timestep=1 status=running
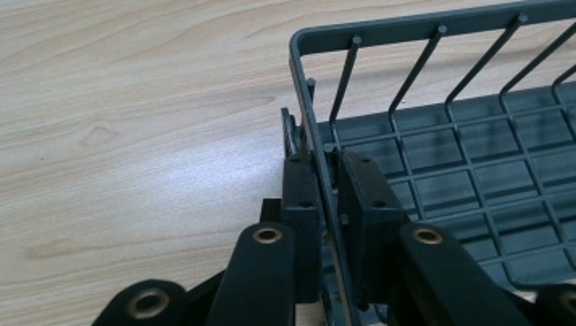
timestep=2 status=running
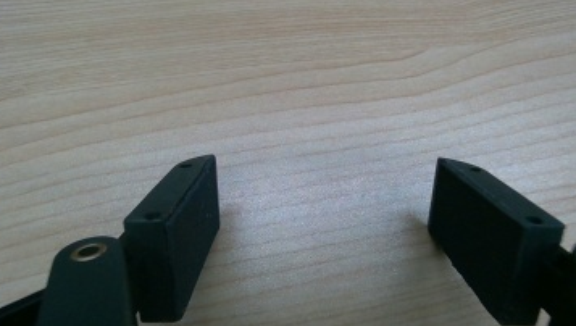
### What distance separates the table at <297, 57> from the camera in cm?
14.9 centimeters

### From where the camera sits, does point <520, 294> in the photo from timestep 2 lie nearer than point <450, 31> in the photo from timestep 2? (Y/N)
Y

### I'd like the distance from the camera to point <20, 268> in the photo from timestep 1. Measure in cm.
18.1 centimeters

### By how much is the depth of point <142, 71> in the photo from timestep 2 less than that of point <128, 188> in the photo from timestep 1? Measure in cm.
5.2 centimeters

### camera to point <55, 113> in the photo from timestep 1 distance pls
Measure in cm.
21.1 centimeters

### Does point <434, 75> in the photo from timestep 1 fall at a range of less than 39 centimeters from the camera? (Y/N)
Y

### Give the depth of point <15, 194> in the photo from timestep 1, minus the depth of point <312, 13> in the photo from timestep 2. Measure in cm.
3.3 centimeters

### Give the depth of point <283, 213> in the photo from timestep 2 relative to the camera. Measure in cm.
11.6 centimeters

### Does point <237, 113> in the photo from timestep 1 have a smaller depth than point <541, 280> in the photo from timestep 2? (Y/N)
N

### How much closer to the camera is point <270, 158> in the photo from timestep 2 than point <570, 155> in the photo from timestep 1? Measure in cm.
7.4 centimeters

